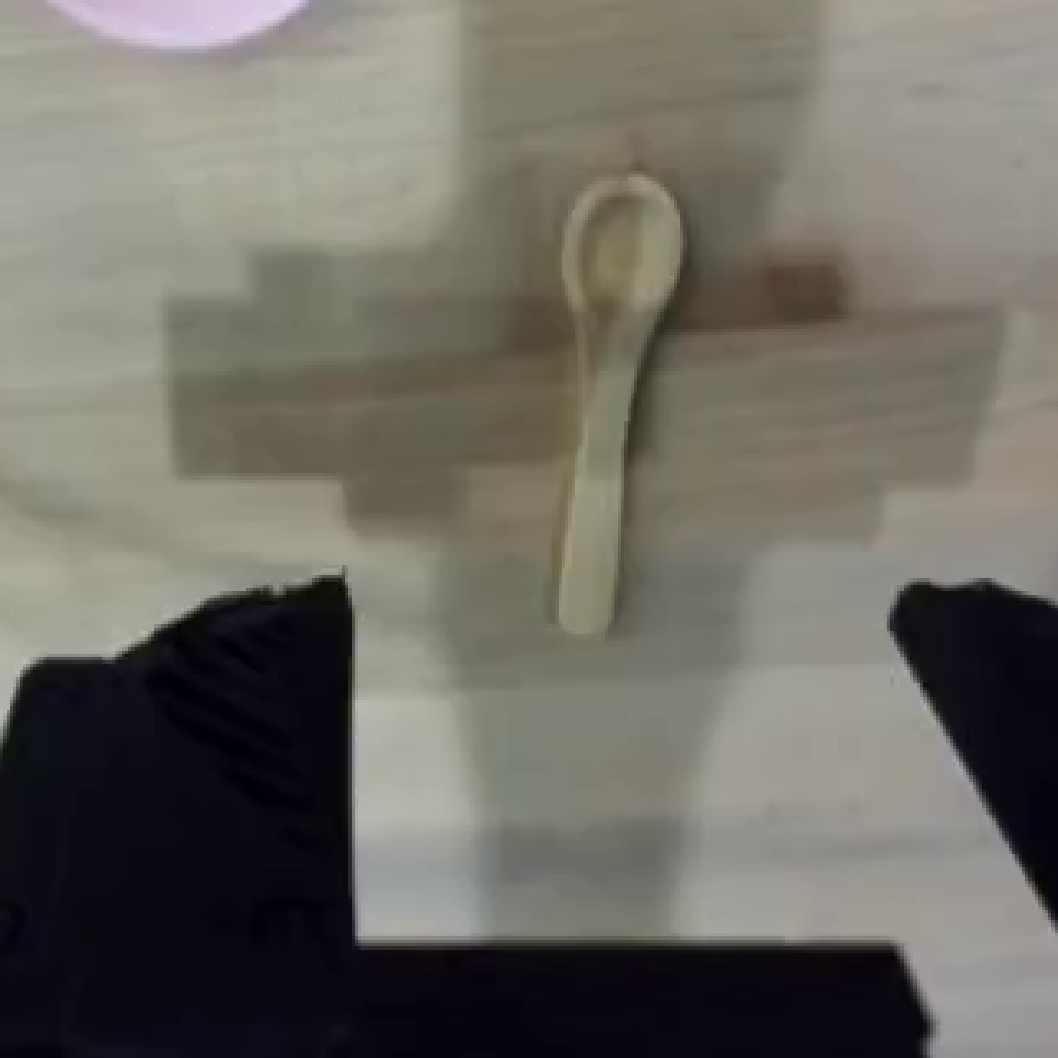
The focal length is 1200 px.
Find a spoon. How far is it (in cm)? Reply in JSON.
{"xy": [622, 238], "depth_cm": 25.5}
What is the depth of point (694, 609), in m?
0.297
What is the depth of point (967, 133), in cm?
24.6
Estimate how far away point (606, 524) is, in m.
0.284
